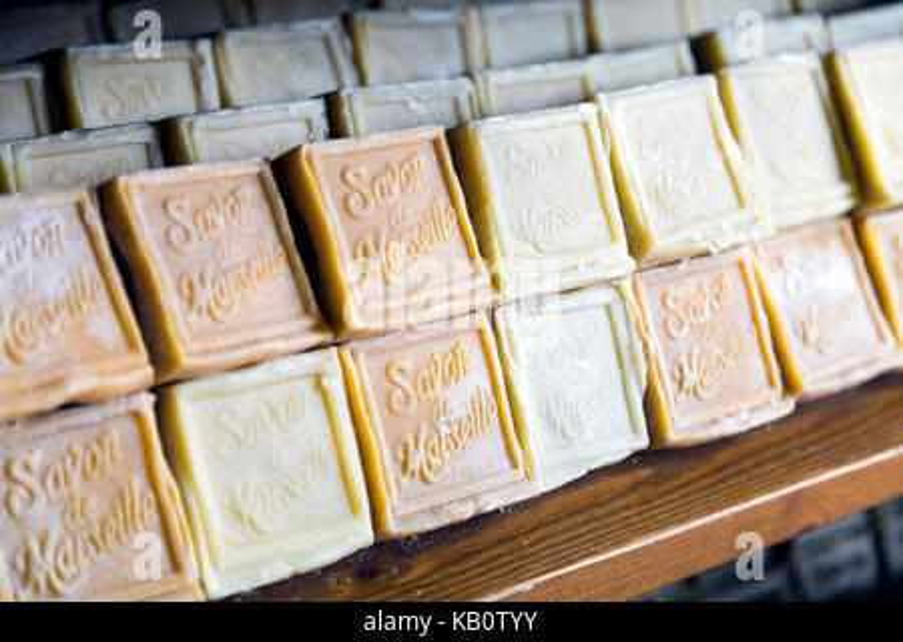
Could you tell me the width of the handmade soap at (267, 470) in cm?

7.2 centimetres

